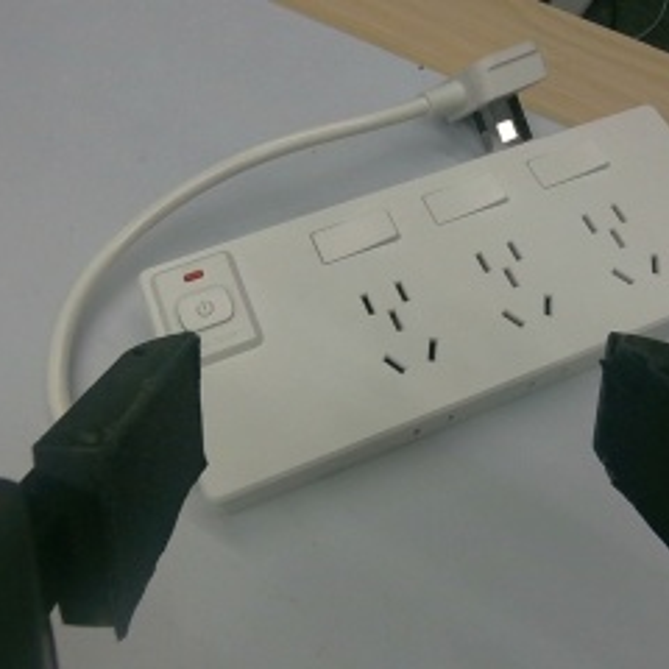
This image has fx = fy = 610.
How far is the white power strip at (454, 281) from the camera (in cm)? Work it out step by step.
Physical size: about 8.8 cm
Edge pixels: (418, 178), (496, 402)
Apparent size = sqrt((496 - 418)^2 + (402 - 178)^2) = 237 px
Distance from the camera = focal length * physical size / apparent size = 610 * 8.8 / 237 = 22.6 cm
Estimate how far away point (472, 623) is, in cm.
18.7
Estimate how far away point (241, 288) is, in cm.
20.8
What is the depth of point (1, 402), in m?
0.215
